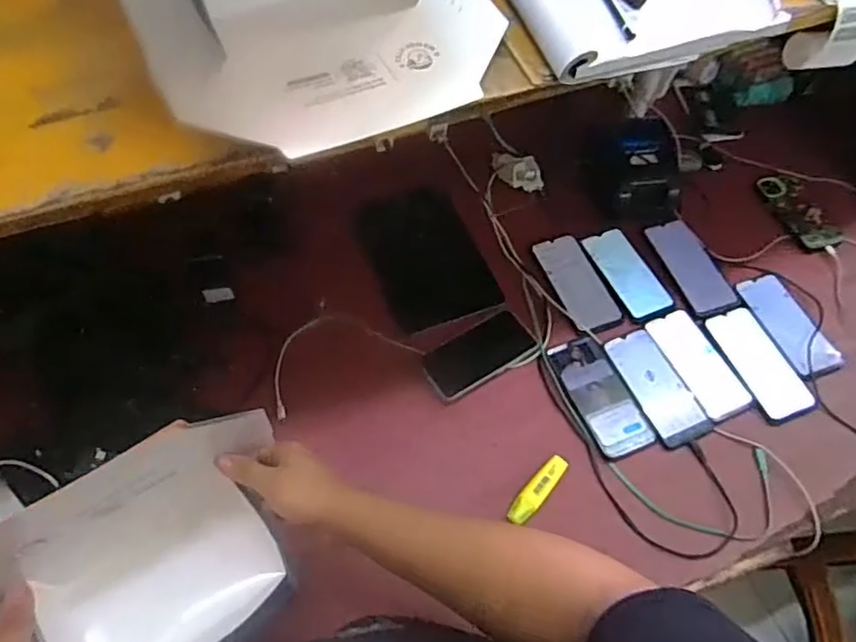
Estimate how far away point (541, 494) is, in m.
0.735
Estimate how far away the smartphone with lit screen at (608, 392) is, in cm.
80.8
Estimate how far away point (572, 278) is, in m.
0.901
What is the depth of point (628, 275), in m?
0.903
